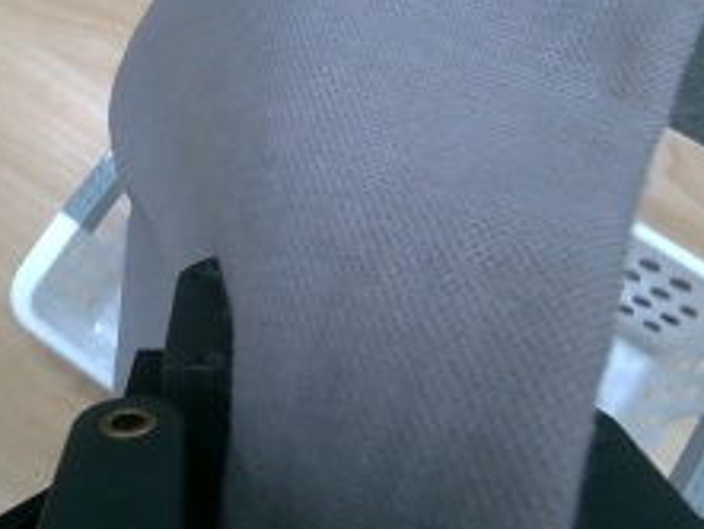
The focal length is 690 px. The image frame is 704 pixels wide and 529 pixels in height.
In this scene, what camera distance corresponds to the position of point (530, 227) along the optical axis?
0.068m

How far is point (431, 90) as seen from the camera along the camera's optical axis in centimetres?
7.6

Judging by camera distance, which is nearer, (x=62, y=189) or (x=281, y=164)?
(x=281, y=164)

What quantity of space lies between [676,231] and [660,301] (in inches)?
2.71

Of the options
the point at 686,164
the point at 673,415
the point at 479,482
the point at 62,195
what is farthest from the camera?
the point at 686,164

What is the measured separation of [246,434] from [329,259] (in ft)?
0.070

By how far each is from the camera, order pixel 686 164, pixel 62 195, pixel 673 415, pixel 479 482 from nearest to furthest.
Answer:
1. pixel 479 482
2. pixel 673 415
3. pixel 62 195
4. pixel 686 164

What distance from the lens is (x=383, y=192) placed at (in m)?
0.072

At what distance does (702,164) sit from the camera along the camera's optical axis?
386mm

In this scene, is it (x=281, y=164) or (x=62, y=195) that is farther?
(x=62, y=195)

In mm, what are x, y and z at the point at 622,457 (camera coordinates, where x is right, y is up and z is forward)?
(27, -20, 76)

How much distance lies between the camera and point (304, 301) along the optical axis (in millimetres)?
72

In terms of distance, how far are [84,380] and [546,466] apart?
310 millimetres

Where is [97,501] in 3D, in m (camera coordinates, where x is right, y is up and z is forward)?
(-0.023, -0.022, 0.061)

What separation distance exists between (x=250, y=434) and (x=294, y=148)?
3.2 cm

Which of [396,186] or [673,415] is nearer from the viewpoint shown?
[396,186]

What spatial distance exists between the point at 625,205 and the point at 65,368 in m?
0.316

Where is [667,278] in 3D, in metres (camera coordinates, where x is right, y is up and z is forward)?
(0.127, -0.006, 0.306)

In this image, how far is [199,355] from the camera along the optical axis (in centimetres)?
8.4

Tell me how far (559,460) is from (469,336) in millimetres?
13

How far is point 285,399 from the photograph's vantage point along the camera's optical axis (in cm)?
7.1

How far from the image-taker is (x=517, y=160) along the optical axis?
2.84 inches

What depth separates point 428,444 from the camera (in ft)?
0.210
